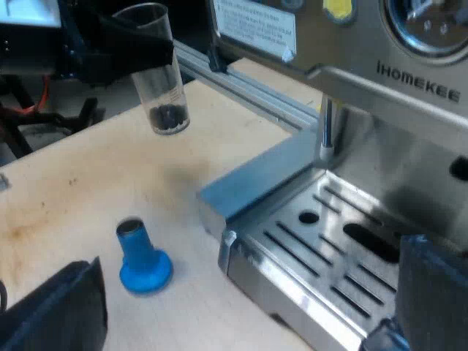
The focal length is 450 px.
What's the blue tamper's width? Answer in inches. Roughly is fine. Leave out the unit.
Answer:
2
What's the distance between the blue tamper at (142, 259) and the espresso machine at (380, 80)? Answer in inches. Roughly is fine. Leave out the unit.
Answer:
11
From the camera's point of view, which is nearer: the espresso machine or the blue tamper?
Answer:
espresso machine
